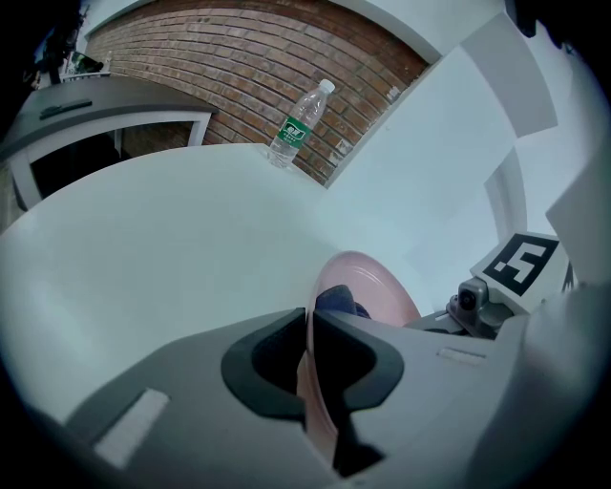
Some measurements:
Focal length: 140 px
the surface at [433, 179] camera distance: 354 mm
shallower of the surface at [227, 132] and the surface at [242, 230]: the surface at [242, 230]
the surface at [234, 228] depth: 146 mm
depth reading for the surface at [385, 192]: 417 mm
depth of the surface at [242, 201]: 180 mm
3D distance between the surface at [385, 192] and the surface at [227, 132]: 739 mm
